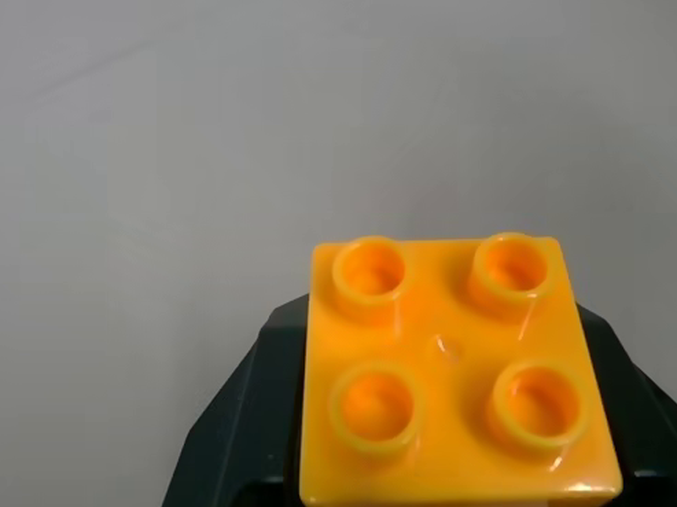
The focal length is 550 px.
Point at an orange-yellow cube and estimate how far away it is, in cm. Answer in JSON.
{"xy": [455, 436], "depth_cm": 5.9}
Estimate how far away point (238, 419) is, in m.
0.06
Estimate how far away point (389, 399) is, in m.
0.06
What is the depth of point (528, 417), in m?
0.06
